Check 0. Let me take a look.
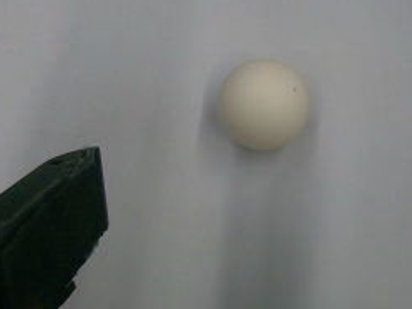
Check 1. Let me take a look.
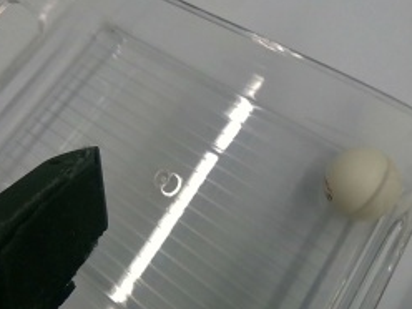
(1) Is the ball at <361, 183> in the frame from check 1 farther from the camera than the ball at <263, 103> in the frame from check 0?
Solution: yes
